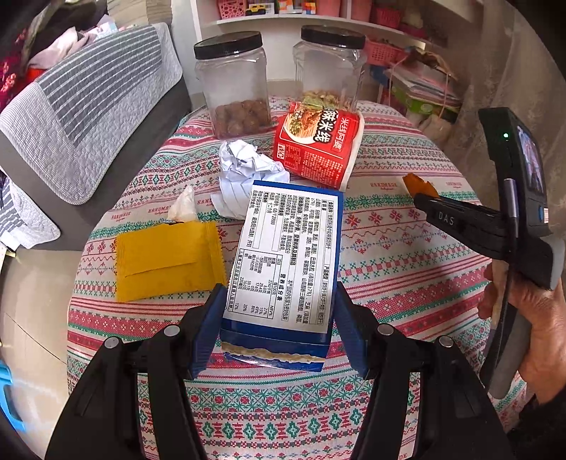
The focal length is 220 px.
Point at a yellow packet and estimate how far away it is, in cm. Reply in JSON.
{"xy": [166, 258], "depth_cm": 17.4}
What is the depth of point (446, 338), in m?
0.06
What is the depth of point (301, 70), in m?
0.25
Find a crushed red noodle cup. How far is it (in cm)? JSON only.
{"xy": [318, 145], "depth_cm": 20.3}
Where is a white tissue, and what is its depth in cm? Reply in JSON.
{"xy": [182, 205], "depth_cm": 21.1}
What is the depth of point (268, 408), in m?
0.14
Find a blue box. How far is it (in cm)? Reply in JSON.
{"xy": [287, 248], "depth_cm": 11.6}
